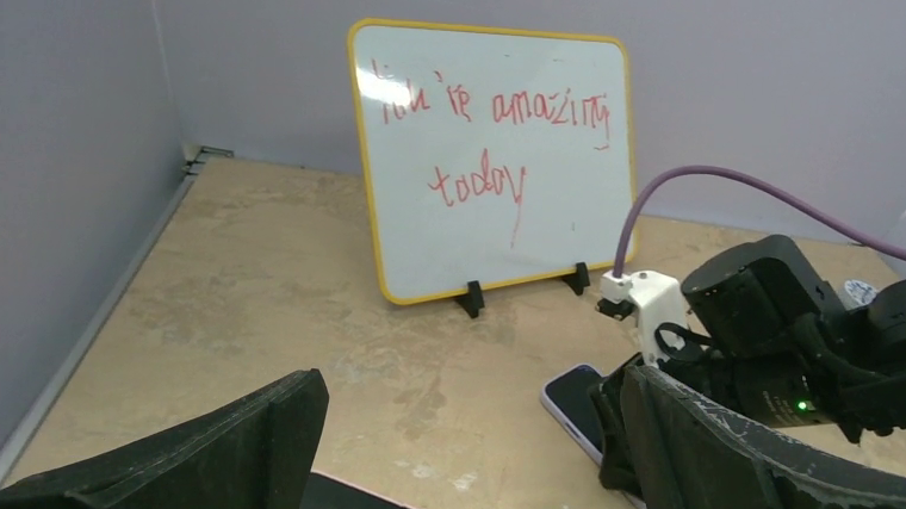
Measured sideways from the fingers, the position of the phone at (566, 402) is 7.1 cm right.
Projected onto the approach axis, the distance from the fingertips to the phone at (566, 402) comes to 17.5 cm.
